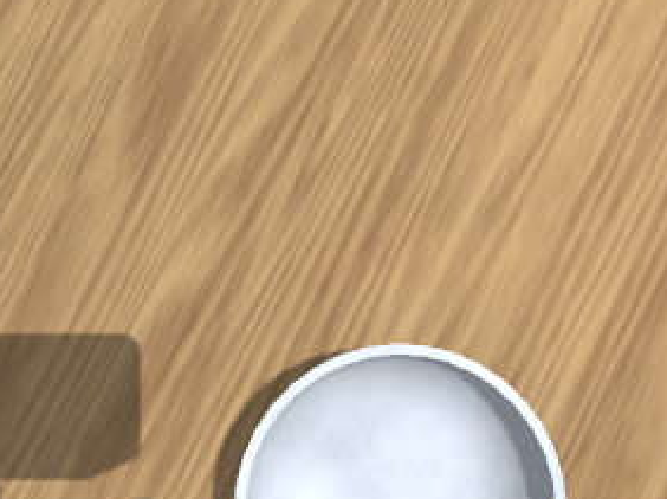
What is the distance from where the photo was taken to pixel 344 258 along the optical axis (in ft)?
0.642

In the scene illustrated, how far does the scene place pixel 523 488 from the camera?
0.176 m

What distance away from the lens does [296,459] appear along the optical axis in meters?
0.184

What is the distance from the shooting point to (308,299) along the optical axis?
0.195 meters

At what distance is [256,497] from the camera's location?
0.568 feet

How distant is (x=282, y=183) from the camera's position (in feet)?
0.650

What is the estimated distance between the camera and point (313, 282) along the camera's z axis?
0.195 m

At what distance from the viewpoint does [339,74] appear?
20.0cm
